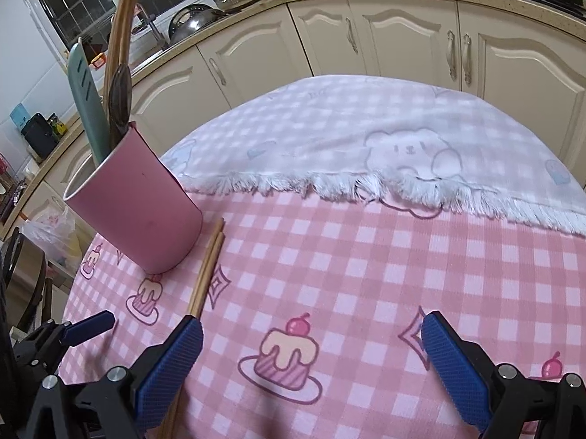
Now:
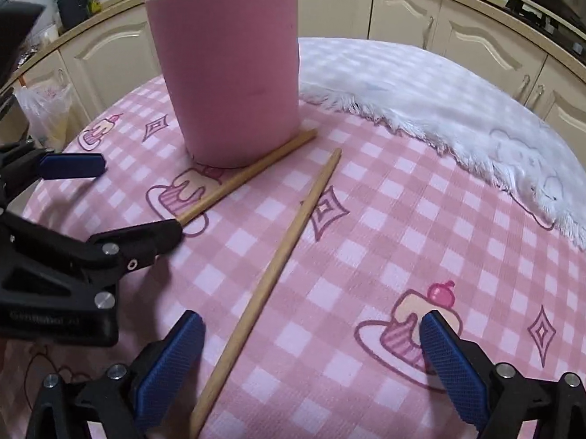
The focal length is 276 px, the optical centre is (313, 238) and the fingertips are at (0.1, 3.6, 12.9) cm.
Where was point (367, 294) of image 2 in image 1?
[243, 339]
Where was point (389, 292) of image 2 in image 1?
[257, 334]
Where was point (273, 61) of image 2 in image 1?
[146, 202]
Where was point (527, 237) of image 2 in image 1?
[399, 239]
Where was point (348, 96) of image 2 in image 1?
[232, 176]
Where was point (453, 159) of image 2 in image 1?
[316, 195]
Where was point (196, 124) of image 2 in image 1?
[133, 254]
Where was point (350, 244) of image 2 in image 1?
[231, 305]
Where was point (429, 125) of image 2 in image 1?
[289, 175]
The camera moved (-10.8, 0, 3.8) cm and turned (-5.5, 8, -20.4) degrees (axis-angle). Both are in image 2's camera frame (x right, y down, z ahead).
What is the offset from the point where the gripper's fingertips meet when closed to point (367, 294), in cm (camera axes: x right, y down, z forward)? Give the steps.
In image 1: (243, 339)
Lens distortion: small
With the camera's turn undone = (243, 339) rotated by (5.5, -8, 20.4) degrees = (176, 277)
Disparity in x = 176 - 367 = -191 px
Pixels from centre = 176 - 313 = -137 px
Depth = (focal length * move right - pixels from centre * move ahead) / disparity = (276 * (-10.8) - (-137) * 3.8) / (-191) = (-2980.8 - (-520.6)) / (-191) = -2460.2 / (-191) = 12.9 cm
Right of the camera = (x - centre x) * depth / focal length = (367 - 313) * 12.9 / 276 = 2.5 cm
Down from the camera = (y - centre y) * depth / focal length = (294 - 238) * 12.9 / 276 = 2.6 cm
From the fingertips = (right, down, depth) - fingertips = (2.5, 2.6, 12.9) - (0.1, 3.6, 12.9) = (2.4, -1.0, 0.0) cm
Would the fingertips close on that exact spot? maybe
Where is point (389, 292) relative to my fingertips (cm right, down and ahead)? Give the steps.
In image 1: (257, 334)
Lens distortion: small
With the camera's turn undone = (257, 334) rotated by (5.5, -8, 20.4) degrees = (192, 277)
Disparity in x = 192 - 389 = -197 px
Pixels from centre = 192 - 313 = -121 px
Depth = (focal length * move right - pixels from centre * move ahead) / disparity = (276 * (-10.8) - (-121) * 3.8) / (-197) = (-2980.8 - (-459.8)) / (-197) = -2521 / (-197) = 12.8 cm
Right of the camera ~ 3.7 cm
Down from the camera ~ 2.6 cm
From the fingertips = (right, down, depth) - fingertips = (3.7, 2.6, 12.8) - (0.1, 3.6, 12.9) = (3.6, -1.0, -0.1) cm
Would the fingertips close on that exact spot? maybe
